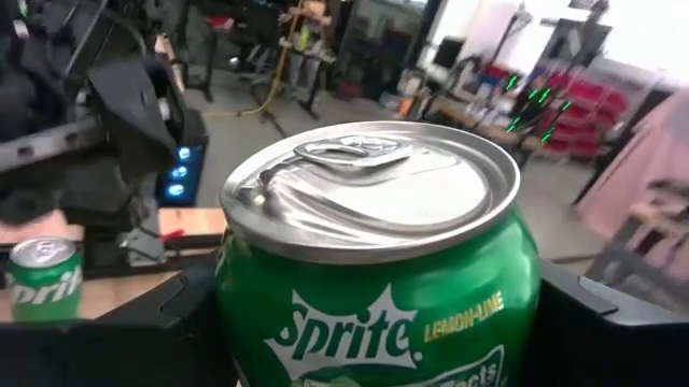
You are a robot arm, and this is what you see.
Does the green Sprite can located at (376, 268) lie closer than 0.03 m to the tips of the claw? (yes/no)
no
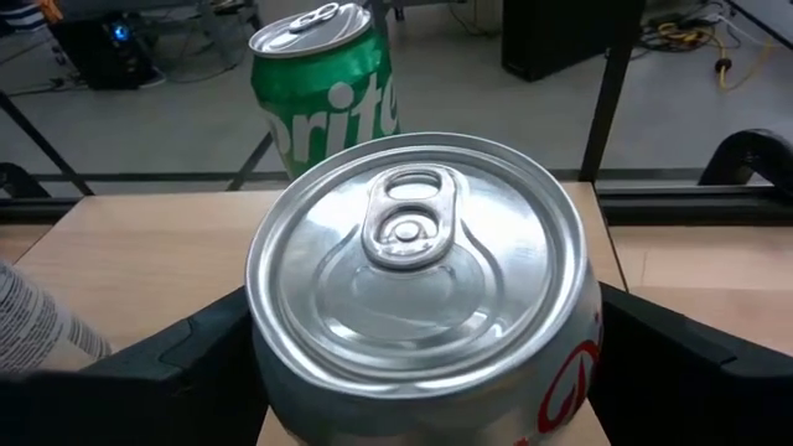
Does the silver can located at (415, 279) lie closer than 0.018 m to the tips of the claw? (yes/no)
no
